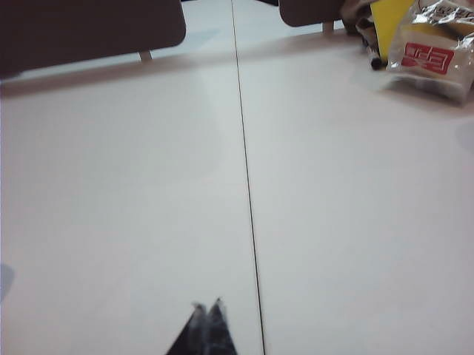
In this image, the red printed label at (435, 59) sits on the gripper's right.
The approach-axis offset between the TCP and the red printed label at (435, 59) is 36.0 cm.
